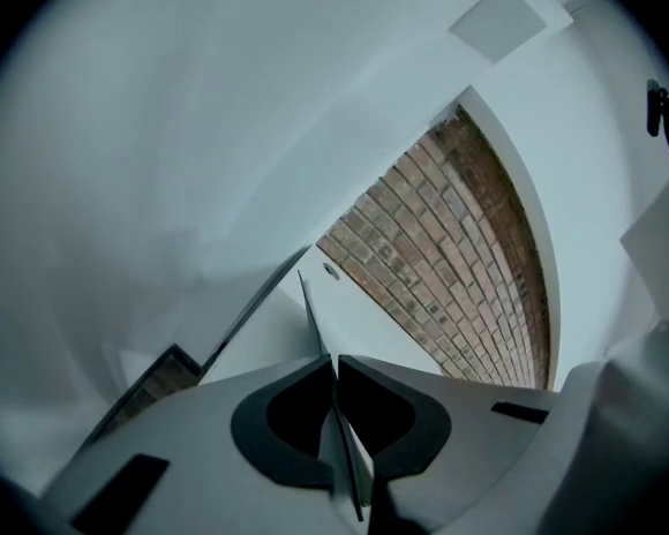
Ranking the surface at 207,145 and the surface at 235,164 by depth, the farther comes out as the surface at 235,164.
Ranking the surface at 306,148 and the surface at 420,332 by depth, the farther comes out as the surface at 420,332.
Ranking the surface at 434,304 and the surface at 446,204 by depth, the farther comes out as the surface at 434,304.
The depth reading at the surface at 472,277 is 23.3 inches.
